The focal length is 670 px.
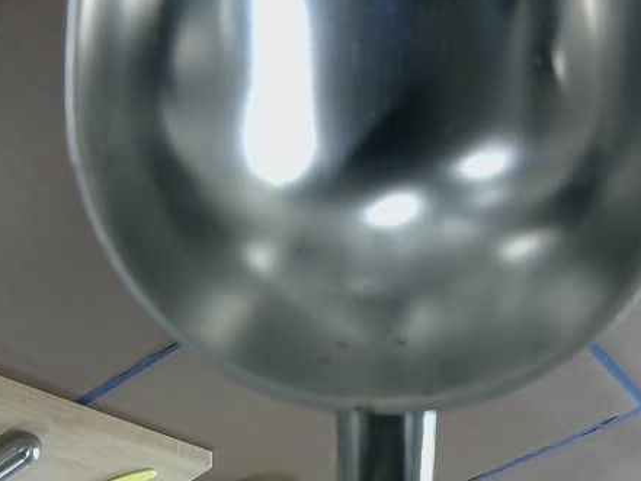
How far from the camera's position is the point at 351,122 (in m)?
0.119

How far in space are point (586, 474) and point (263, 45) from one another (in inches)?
30.31

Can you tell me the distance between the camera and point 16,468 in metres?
0.525

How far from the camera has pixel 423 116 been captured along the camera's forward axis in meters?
0.120

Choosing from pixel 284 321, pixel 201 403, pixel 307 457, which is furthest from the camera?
pixel 307 457

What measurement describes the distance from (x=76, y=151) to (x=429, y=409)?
0.267ft

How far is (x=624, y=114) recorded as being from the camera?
0.128 meters

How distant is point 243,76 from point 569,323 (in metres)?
0.075

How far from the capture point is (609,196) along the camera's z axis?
0.417 ft

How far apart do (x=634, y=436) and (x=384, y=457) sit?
0.698m

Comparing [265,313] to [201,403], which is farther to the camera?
[201,403]

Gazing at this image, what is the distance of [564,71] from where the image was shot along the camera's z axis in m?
0.125

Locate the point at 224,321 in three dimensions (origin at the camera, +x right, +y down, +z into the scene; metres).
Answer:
(-0.017, 0.014, 0.119)

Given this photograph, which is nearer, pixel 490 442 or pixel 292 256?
pixel 292 256

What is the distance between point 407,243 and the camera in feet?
0.384

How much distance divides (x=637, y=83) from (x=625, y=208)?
2.4cm

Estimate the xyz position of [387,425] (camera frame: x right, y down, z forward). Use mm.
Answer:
(11, 30, 110)

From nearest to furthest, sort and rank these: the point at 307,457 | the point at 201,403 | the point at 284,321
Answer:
1. the point at 284,321
2. the point at 201,403
3. the point at 307,457

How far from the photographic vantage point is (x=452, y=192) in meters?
0.119

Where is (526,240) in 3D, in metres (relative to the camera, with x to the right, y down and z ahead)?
(0.037, 0.000, 0.121)

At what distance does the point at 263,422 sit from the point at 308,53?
51.4 centimetres

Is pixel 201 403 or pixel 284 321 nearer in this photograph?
pixel 284 321

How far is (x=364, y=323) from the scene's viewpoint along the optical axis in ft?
0.373
